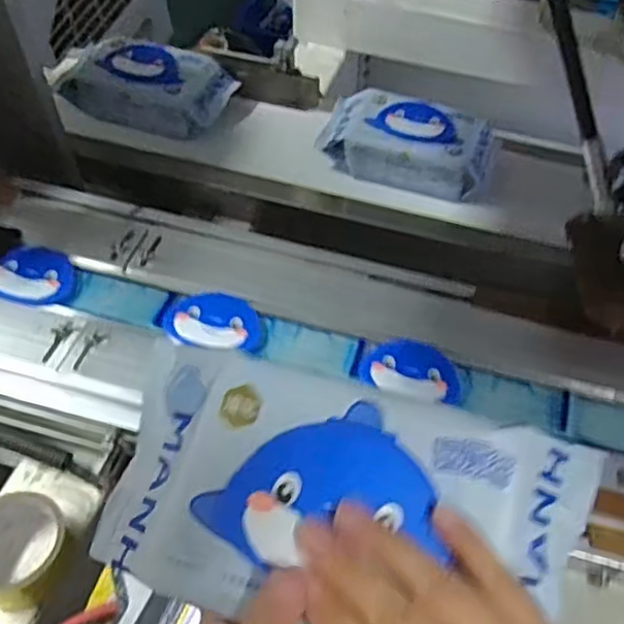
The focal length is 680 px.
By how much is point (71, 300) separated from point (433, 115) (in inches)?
18.37

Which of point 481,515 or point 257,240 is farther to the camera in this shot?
point 257,240

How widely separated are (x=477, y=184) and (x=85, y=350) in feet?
1.569

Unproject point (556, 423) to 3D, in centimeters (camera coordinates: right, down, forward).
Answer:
(22.1, 10.1, 59.7)

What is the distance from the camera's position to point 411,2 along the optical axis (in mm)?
1026

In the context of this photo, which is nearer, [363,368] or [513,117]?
[363,368]

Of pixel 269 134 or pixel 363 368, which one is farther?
pixel 269 134

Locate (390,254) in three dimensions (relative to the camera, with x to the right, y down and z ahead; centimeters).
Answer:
(10.2, -7.4, 86.5)

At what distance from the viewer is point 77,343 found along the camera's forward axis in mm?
652

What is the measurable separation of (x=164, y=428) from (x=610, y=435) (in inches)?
16.70

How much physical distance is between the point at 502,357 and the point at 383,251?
250mm

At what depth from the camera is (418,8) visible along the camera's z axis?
1025 mm

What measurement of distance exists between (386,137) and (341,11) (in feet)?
1.190

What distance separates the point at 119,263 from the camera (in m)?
0.714

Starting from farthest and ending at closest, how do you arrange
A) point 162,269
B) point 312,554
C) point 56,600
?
point 162,269 → point 56,600 → point 312,554

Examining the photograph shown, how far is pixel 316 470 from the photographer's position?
11.47 inches

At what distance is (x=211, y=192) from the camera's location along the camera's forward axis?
2.972 ft

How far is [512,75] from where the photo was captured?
1013 millimetres

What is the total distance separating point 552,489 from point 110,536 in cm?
21.0

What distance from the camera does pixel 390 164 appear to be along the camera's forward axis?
0.815 metres

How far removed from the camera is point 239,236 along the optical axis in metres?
0.761

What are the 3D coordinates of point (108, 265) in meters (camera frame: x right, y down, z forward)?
(-0.207, -0.048, 0.713)

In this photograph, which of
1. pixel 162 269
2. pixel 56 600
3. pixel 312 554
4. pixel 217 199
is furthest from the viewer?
pixel 217 199
